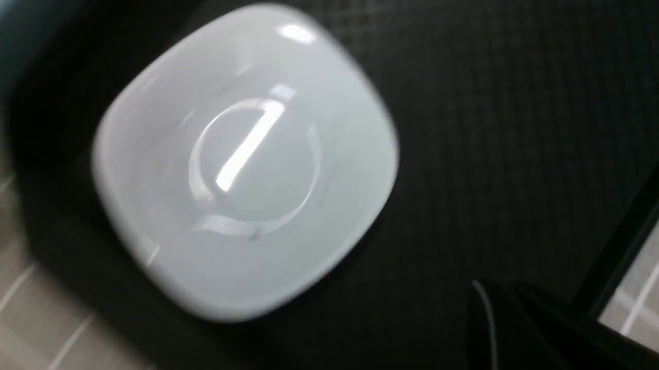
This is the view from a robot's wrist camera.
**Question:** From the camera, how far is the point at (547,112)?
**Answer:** about 255 millimetres

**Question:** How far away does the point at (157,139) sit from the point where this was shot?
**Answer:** about 230 millimetres

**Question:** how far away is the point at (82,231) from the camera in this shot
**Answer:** about 221 millimetres

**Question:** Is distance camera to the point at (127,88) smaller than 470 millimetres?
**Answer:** yes

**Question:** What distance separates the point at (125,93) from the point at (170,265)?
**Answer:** about 84 millimetres

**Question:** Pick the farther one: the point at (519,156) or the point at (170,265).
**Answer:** the point at (519,156)

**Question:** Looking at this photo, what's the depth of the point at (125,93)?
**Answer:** about 220 millimetres

